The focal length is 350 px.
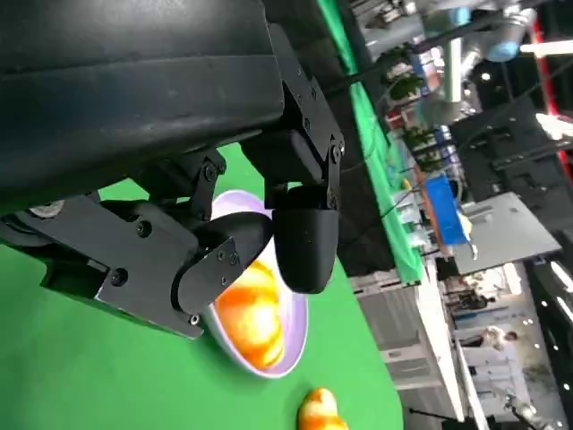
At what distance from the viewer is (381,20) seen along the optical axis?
155.1cm

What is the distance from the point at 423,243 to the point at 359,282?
0.253m

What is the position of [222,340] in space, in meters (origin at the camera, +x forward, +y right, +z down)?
(0.292, -0.057, 0.104)

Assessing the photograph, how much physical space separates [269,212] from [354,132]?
0.699 meters

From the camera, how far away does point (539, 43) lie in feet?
12.879

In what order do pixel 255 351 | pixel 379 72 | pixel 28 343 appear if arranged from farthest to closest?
pixel 379 72
pixel 255 351
pixel 28 343

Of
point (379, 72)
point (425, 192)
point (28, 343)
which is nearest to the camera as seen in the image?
point (28, 343)

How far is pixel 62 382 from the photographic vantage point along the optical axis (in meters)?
0.199

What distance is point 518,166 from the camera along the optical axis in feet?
7.173

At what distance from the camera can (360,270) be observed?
3.892ft

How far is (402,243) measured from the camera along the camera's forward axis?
1126 mm

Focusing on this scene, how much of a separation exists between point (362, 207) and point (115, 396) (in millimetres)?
959

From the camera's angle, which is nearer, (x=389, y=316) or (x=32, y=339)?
(x=32, y=339)

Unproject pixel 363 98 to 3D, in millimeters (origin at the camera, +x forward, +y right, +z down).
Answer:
(1137, 231, -380)

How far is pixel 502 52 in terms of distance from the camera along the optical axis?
161.8 centimetres

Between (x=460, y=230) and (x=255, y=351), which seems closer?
(x=255, y=351)

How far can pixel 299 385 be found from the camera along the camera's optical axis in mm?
426

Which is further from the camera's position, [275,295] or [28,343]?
[275,295]

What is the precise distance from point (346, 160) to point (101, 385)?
0.955m

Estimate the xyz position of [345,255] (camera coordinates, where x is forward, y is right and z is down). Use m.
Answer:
(1.178, 0.179, 0.132)

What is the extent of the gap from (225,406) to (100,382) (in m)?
0.124

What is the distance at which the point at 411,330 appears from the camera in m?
1.331

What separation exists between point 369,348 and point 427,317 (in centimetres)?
73.7
